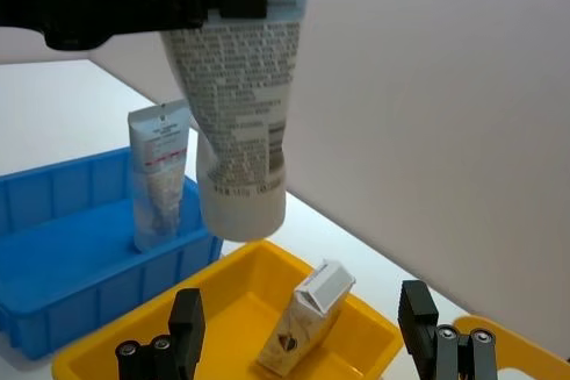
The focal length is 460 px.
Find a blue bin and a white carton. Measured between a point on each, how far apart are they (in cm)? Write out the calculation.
Blue bin: at (38, 239), depth ≈ 49.3 cm
White carton: at (309, 317), depth ≈ 37.3 cm
Offset in the image plane ≈ 29.4 cm
Depth offset = 49.3 - 37.3 = 12.0 cm
Straight-line distance = √(offset in the image plane² + depth offset²) = √(29.4² + 12.0²) = 31.8 cm
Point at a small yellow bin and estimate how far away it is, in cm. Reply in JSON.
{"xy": [247, 288], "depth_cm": 50.4}
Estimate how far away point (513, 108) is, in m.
0.48
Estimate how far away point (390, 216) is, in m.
0.62
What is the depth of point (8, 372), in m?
0.37
